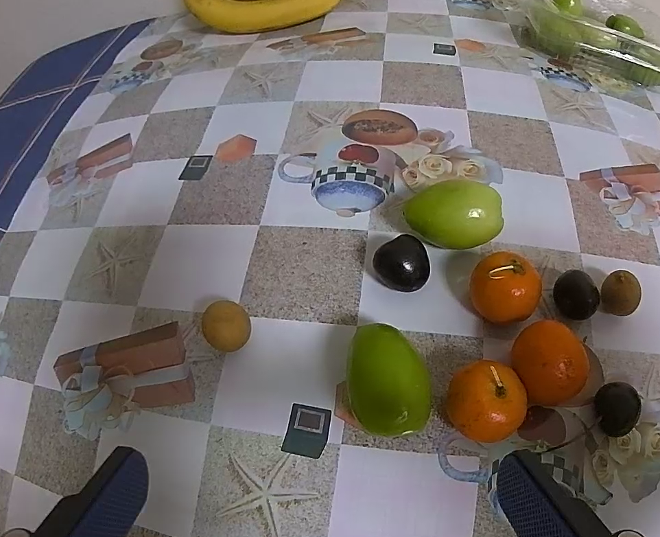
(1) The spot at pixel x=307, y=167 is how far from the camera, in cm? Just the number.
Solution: 27
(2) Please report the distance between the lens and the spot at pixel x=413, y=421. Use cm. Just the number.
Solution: 16
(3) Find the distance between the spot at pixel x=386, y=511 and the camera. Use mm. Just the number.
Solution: 163
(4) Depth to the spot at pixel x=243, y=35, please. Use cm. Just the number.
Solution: 40
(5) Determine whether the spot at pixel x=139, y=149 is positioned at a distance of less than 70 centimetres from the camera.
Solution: Yes.
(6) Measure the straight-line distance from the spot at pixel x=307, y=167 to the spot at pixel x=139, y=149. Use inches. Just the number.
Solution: 6
